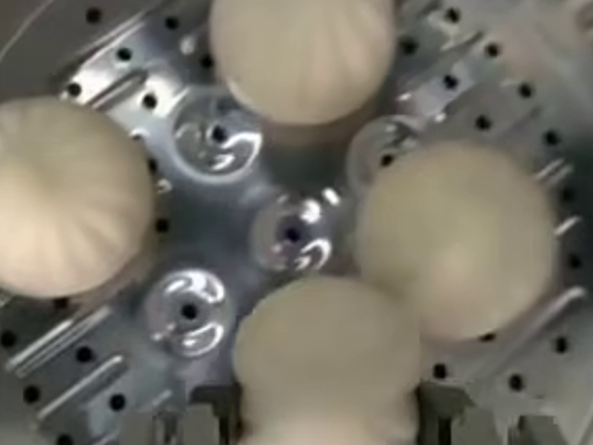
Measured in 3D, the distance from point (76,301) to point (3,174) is 0.063 m.
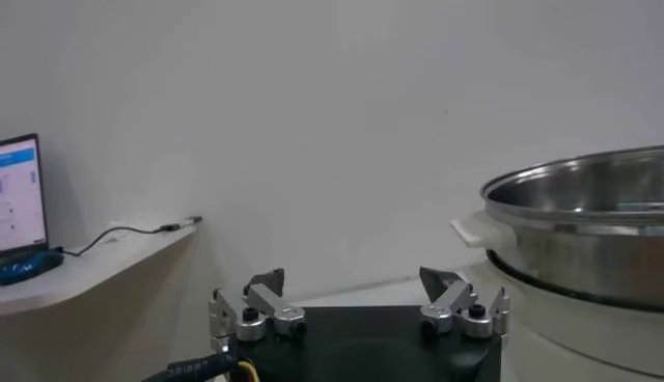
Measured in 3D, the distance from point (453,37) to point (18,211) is 0.950 m.
